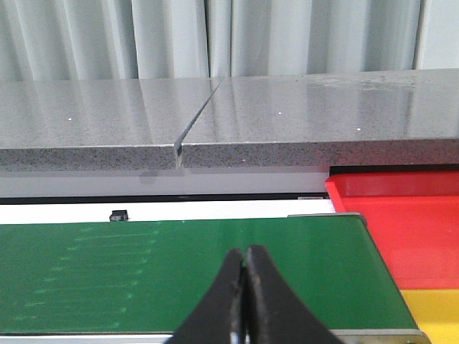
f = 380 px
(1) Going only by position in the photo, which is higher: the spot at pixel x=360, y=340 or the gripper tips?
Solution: The gripper tips.
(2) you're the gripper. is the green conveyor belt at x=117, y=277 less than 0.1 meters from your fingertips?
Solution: No.
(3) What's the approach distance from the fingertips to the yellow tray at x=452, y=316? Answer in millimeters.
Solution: 175 millimeters.
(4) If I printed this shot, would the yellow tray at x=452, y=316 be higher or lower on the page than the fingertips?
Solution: Lower.
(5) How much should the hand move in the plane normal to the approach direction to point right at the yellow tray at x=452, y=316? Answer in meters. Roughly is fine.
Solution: 0.18 meters to the right, 0.17 meters down.
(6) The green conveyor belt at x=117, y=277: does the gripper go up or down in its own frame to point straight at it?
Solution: Down.
